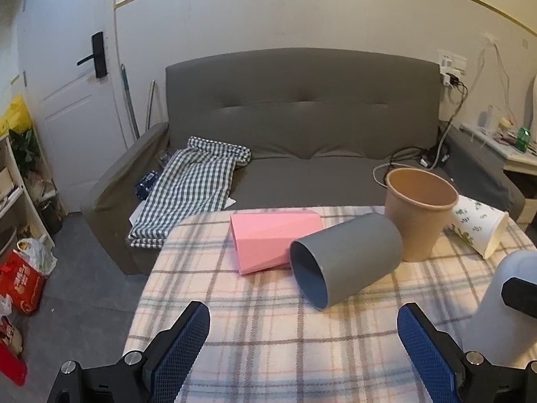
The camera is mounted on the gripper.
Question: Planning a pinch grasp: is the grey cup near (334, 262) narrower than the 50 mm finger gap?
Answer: no

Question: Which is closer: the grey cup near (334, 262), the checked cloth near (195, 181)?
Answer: the grey cup

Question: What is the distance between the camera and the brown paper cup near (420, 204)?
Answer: 240 mm

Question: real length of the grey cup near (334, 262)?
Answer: 117 mm

